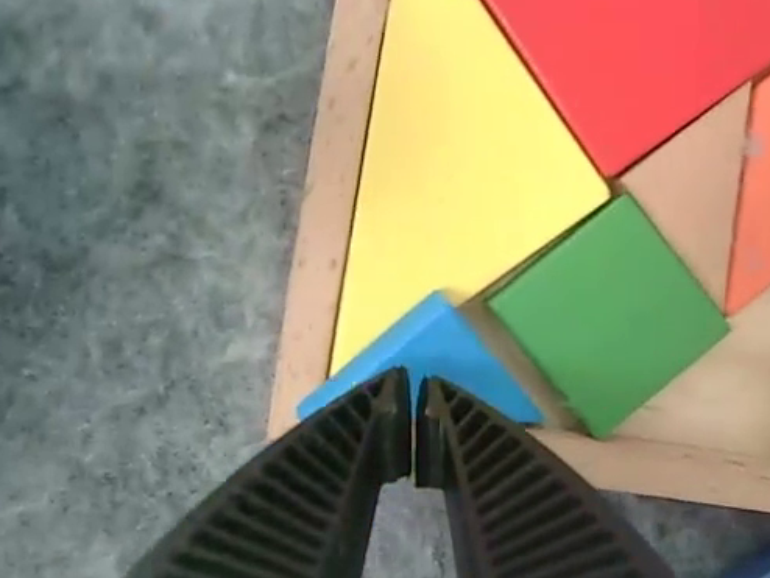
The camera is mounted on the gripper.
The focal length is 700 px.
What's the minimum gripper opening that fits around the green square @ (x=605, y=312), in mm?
36 millimetres
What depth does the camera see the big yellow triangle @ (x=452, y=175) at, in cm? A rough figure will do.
14 centimetres
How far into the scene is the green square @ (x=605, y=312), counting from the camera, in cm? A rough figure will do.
14 centimetres
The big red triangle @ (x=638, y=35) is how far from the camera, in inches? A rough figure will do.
6 inches
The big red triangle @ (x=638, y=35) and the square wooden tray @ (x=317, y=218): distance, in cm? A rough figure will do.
8 centimetres
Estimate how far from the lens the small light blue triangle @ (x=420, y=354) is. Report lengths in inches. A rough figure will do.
5 inches
